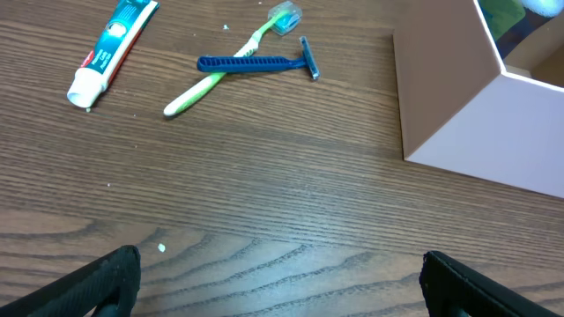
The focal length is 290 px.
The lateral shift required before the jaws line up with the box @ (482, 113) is 13.1 centimeters right.
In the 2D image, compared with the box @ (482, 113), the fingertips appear lower.
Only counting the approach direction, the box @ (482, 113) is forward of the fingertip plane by 11.0 centimeters.
